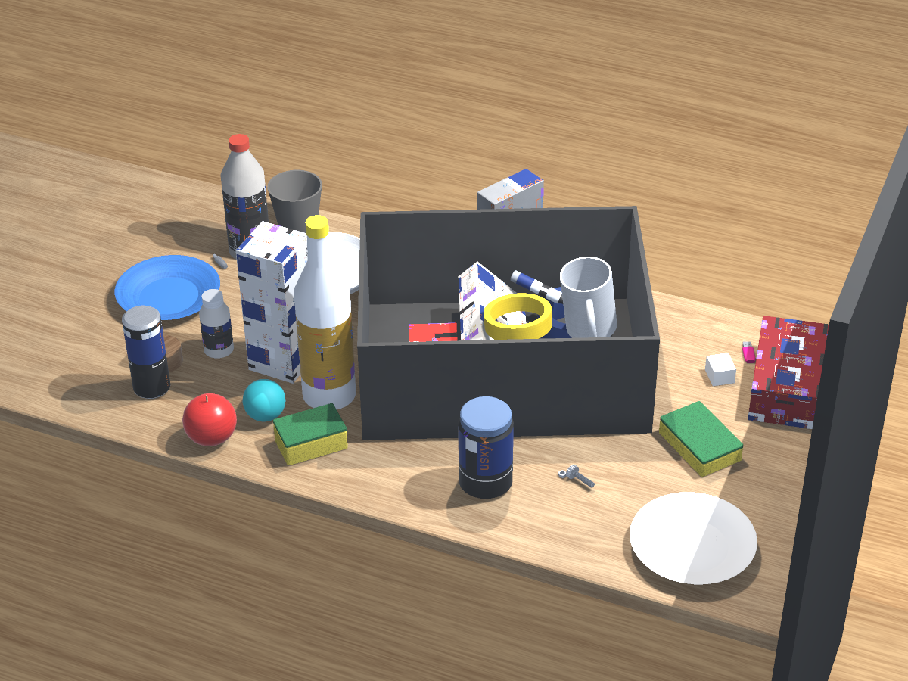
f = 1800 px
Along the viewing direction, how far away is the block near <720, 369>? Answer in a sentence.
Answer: It's 255 cm away.
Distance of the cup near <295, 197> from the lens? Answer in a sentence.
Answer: That's 287 cm.
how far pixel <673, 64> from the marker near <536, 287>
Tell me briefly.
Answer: Straight line: 197 cm.
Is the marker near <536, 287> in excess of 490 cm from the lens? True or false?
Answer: false
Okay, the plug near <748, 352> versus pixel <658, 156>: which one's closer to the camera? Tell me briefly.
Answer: The plug near <748, 352>, I think.
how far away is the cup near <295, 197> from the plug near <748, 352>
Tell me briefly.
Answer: Roughly 77 cm.
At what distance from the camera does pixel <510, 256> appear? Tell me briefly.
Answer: Somewhere near 266 cm.
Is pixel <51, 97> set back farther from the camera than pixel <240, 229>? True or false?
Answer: true
